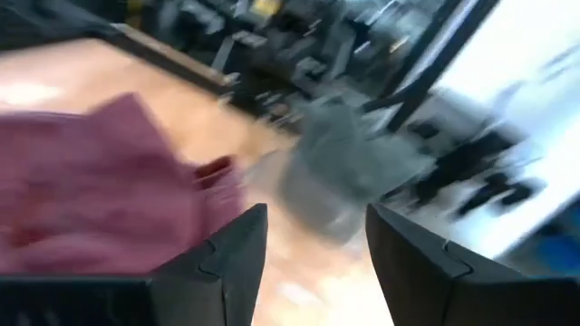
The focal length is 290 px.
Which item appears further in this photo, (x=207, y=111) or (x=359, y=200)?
(x=207, y=111)

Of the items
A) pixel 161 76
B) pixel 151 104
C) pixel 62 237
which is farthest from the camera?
pixel 161 76

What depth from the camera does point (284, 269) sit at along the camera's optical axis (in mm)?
374

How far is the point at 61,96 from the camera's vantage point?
0.425m

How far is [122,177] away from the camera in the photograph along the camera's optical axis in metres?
0.223

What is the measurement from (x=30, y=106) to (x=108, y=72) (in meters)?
0.207

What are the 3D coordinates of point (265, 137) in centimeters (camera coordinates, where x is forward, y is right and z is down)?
(68.7, -6.3, -6.6)

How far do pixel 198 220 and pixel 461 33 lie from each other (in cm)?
69.7

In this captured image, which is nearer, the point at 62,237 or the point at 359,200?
the point at 62,237

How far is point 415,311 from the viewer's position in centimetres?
7.4

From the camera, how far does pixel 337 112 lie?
1.517ft

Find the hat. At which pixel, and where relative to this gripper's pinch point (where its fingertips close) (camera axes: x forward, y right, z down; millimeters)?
(100, 181), offset (109, -155, -7)

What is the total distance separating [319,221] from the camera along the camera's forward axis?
46.3 cm

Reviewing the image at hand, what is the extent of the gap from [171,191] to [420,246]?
8.16 inches

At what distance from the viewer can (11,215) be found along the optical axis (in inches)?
8.55

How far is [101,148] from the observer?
21.6 cm

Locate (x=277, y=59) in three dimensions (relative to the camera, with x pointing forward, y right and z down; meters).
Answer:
(0.553, -0.028, -0.201)

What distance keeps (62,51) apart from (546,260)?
12.704 ft
